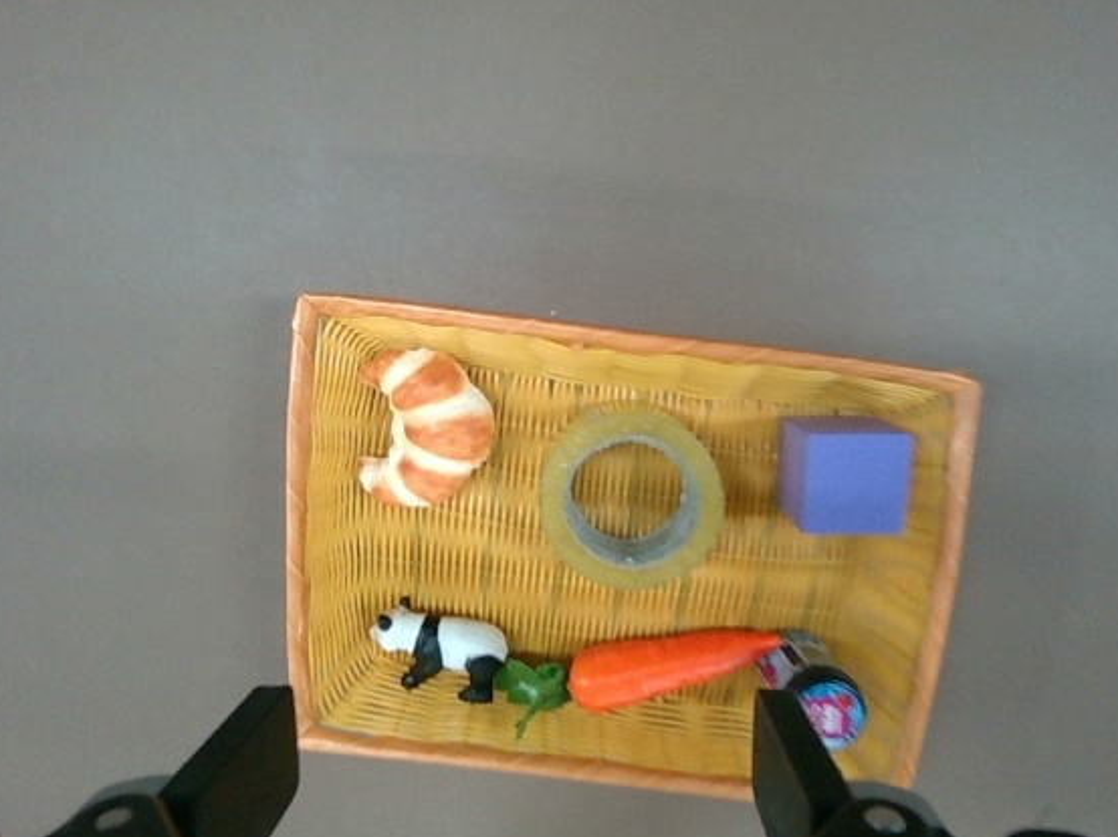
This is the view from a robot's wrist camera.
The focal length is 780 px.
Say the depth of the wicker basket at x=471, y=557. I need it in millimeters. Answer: 528 mm from the camera.
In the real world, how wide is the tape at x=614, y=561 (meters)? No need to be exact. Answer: My estimate is 0.11 m.
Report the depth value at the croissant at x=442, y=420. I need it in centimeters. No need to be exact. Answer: Its depth is about 46 cm.
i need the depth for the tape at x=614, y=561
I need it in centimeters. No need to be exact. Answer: It's about 48 cm away.
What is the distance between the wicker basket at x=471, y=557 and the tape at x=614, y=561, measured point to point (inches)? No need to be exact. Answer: They're about 4 in apart.
